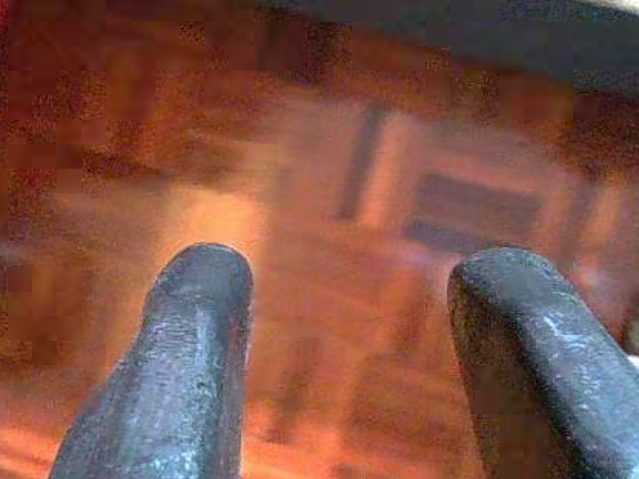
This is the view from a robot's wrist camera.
real distance point (364, 240) to point (374, 438) - 21.3 centimeters.
farther item, point (301, 200) vs point (562, 303) - Point (301, 200).
point (277, 39) range from camera - 65.5 centimeters.
sensor-to-point (320, 459) distance - 66.6 centimeters.
point (374, 438) depth from viewpoint - 66.1 centimeters.
estimated 3D distance, point (277, 39) to point (301, 200) - 17.3 centimeters.
